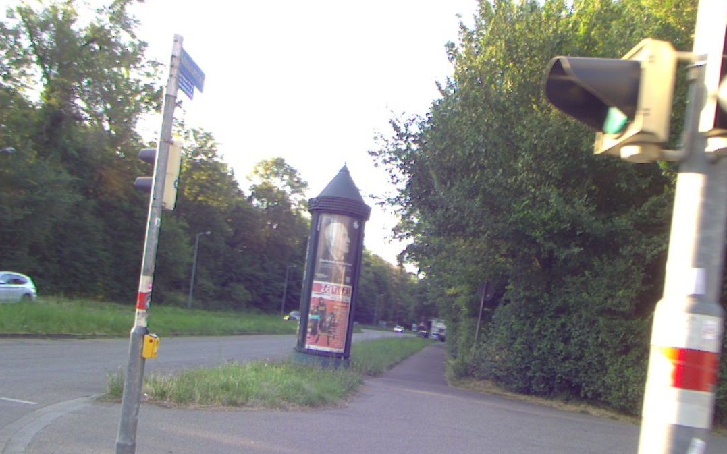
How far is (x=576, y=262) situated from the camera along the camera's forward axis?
49.4 feet

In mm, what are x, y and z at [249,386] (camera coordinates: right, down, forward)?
(-1857, 2498, 10583)

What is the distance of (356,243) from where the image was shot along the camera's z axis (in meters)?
17.4

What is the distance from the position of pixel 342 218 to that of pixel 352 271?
1.34m

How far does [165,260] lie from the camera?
57114mm

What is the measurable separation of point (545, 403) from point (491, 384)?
95.1 inches

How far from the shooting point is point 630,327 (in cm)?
1397

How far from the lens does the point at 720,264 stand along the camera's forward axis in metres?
13.4

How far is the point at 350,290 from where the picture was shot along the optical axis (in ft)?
56.5

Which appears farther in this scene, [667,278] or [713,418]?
[667,278]

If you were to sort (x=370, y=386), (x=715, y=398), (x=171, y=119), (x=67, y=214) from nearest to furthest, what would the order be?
(x=715, y=398)
(x=171, y=119)
(x=370, y=386)
(x=67, y=214)

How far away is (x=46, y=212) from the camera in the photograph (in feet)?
131

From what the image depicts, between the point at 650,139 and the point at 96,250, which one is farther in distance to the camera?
the point at 96,250

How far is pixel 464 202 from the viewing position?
14710 mm

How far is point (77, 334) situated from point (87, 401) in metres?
11.9

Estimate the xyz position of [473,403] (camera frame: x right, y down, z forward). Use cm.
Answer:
(230, 354, 1369)

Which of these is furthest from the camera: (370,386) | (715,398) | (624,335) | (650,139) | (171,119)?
(370,386)

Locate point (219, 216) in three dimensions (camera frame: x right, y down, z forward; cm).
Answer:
(-1595, -97, 7405)

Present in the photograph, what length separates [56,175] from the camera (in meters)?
39.8

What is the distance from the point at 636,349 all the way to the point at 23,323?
51.0ft

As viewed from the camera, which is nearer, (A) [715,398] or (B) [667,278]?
(A) [715,398]

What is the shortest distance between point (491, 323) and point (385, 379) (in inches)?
151

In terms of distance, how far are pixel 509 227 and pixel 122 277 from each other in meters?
45.5
